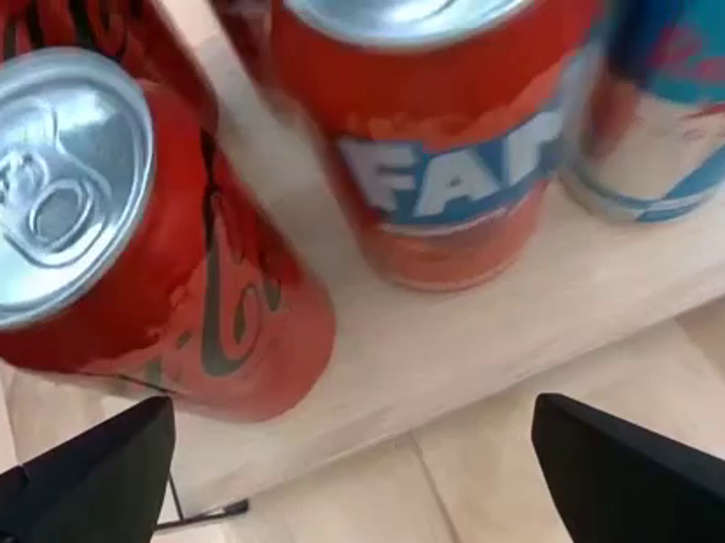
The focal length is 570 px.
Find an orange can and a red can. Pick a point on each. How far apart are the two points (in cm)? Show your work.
Orange can: pixel (421, 79), depth ≈ 9.6 cm
Red can: pixel (91, 245), depth ≈ 9.2 cm
Gap in the image plane ≈ 6.2 cm
Depth gap = 9.6 - 9.2 = 0.4 cm
Total distance = √(gap in the image plane² + depth gap²) = √(6.2² + 0.4²) = 6.2 cm
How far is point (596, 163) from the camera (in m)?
0.17
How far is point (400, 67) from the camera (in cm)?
9.5
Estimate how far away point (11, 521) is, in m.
0.06
